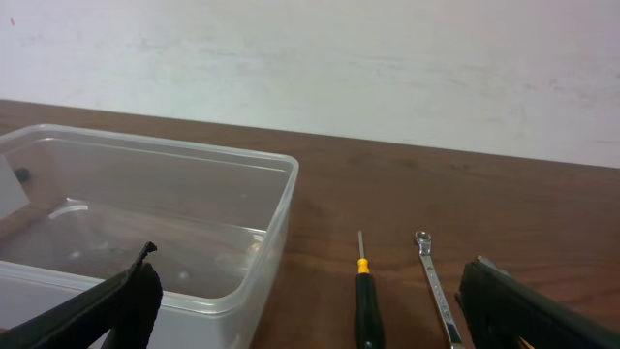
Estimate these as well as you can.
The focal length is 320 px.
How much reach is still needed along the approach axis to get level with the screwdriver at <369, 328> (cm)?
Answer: 10.6cm
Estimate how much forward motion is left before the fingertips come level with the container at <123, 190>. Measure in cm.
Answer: 24.7cm
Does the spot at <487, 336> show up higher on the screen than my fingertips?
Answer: No
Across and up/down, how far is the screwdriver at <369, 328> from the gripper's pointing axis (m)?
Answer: Right 0.050m; down 0.147m
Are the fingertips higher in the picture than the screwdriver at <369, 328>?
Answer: Yes
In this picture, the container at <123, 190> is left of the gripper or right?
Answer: Left
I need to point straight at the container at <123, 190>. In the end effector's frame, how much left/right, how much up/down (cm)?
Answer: Left 21.4cm; down 9.7cm
